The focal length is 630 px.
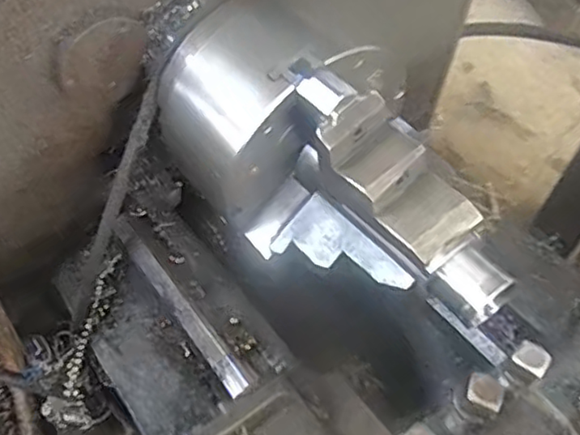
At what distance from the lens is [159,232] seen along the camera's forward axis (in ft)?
2.255

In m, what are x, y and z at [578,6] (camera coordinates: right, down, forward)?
(0.899, -0.682, 2.149)

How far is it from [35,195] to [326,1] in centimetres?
40.9

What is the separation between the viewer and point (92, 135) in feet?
2.075

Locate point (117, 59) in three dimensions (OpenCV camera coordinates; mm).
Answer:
(-161, -148, 560)

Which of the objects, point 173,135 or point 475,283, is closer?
point 475,283

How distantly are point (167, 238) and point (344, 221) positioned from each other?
24.2cm

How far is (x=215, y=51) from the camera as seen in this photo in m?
0.511

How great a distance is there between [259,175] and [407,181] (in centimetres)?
11.9

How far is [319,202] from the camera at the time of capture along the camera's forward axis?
21.07 inches

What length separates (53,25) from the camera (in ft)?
1.678

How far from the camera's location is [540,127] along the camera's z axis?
2049 mm

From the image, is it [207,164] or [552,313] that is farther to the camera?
[552,313]

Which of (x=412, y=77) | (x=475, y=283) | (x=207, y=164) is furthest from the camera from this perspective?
(x=412, y=77)

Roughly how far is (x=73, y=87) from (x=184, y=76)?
114 mm

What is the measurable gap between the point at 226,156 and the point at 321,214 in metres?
0.091

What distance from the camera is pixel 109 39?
0.537 m

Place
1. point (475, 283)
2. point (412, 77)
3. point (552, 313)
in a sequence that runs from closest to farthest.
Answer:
1. point (475, 283)
2. point (552, 313)
3. point (412, 77)

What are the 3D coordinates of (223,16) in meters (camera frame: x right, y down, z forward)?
(-0.057, -0.171, 0.520)

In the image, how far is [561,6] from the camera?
219.2cm

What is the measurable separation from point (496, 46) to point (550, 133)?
0.316 meters

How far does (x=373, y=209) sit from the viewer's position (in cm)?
48.6

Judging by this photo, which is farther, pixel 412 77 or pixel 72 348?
pixel 412 77
